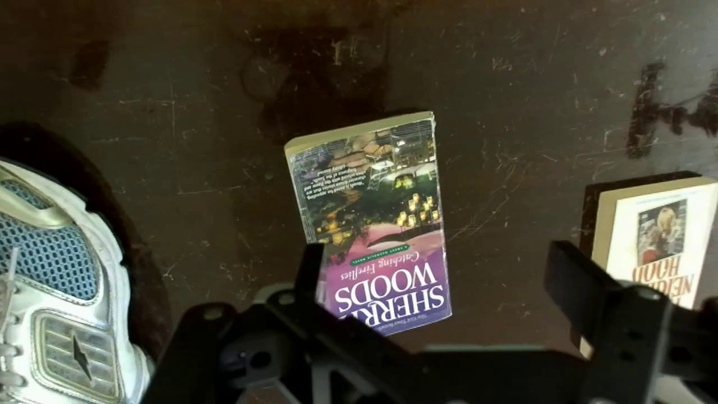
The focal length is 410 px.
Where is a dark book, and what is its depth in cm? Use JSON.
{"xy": [376, 218], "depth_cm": 29.5}
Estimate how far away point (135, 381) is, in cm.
29.6
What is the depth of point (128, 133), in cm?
28.2
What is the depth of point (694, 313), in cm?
11.4
